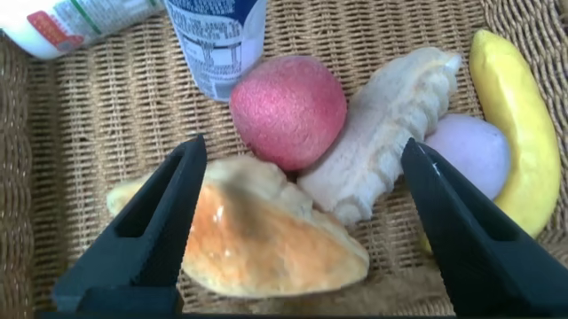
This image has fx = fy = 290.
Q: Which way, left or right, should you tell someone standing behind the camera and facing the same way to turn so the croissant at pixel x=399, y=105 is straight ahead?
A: right
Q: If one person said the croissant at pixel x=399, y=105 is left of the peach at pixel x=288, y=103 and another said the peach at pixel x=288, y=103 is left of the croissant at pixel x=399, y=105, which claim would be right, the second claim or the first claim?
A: the second claim
